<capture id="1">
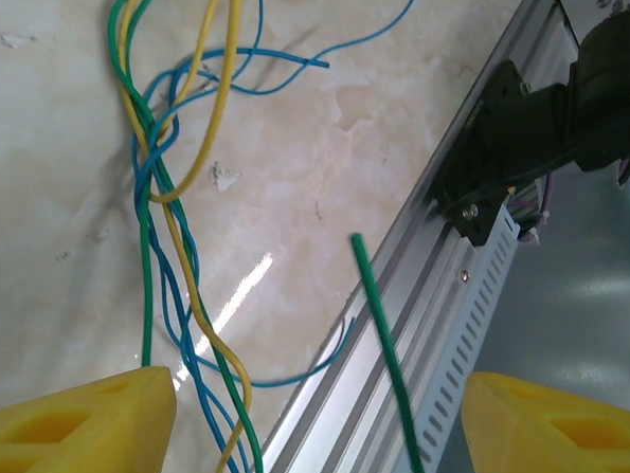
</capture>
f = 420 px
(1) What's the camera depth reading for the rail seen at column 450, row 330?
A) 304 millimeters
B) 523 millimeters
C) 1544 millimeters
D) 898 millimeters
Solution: A
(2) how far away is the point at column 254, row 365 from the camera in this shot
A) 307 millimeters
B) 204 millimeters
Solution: B
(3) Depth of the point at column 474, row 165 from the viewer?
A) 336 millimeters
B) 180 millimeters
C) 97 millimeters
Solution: A
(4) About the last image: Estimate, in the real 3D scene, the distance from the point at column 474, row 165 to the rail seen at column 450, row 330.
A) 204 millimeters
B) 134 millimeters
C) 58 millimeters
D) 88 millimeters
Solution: B
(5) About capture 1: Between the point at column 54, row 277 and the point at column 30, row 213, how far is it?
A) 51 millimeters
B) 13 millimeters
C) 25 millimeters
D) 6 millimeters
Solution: C
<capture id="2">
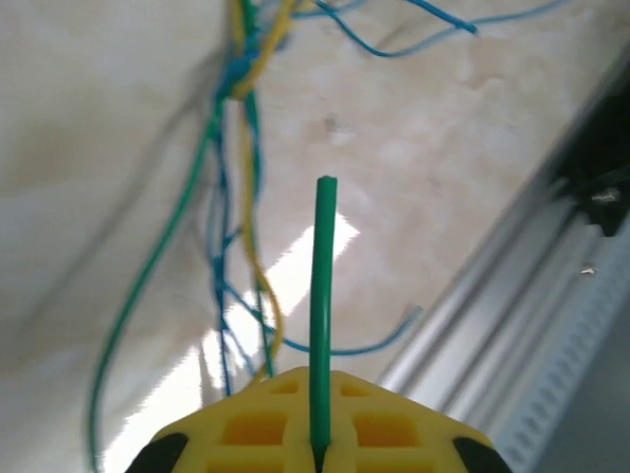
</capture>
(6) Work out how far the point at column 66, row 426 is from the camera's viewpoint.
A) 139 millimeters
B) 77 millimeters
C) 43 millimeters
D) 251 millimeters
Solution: A
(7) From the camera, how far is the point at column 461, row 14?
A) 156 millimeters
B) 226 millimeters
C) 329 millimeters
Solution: B
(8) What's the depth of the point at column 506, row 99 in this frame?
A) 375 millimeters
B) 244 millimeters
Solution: B
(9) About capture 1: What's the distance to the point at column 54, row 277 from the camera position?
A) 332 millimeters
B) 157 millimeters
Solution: B
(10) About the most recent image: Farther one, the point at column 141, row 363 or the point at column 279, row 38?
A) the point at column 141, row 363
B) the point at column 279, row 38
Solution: B
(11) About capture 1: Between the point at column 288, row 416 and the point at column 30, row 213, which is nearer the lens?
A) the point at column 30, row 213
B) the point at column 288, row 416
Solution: A
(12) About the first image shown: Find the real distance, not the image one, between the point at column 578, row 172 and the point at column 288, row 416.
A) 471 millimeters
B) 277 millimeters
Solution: A
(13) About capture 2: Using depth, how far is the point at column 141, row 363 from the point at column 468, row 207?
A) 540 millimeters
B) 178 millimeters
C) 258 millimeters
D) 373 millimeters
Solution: B
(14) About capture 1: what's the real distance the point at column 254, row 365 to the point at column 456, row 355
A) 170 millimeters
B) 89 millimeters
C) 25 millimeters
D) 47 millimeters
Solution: A
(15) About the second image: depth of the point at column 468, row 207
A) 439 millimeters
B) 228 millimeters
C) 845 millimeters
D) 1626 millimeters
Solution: B
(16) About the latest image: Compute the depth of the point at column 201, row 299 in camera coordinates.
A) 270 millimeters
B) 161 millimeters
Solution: B
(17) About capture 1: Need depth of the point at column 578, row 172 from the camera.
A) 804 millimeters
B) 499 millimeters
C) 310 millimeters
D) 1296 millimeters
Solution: B
